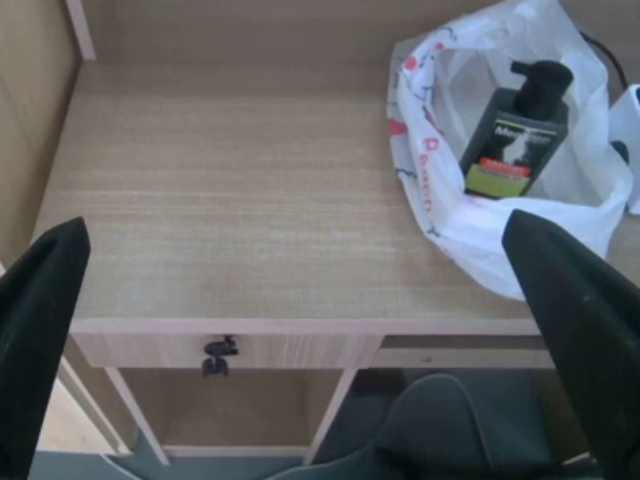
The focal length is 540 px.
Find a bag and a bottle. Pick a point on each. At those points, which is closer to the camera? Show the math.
Bag: at (451, 65), depth: about 57.2 cm
Bottle: at (521, 130), depth: about 42.4 cm
Comparison: 42.4 < 57.2
Closer: bottle
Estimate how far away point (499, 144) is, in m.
0.441
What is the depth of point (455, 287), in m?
0.443
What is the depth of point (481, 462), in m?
1.016
